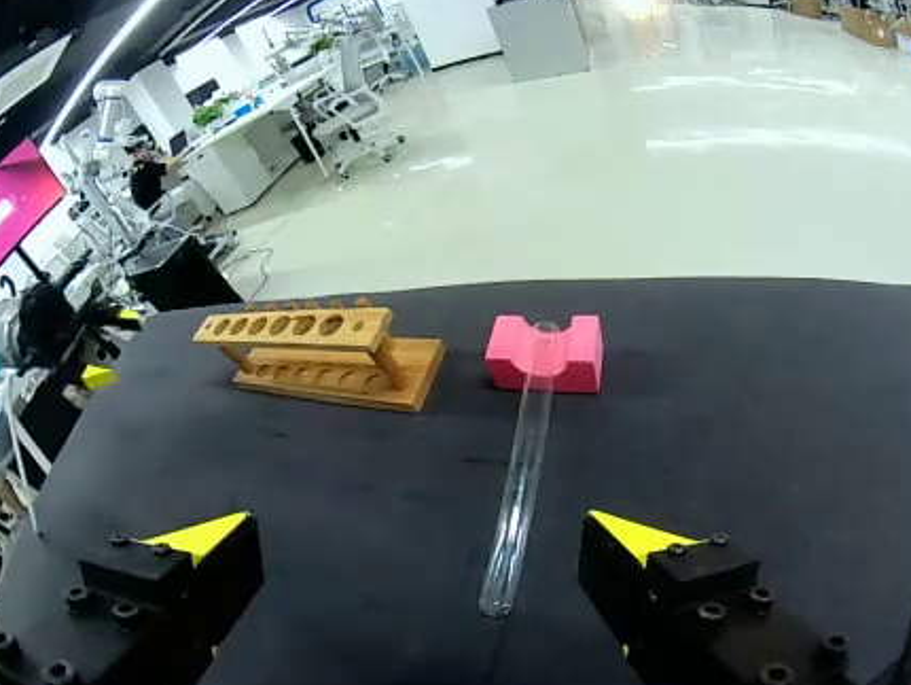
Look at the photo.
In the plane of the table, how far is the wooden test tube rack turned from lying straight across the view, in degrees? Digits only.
13
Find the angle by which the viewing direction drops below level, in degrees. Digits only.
44
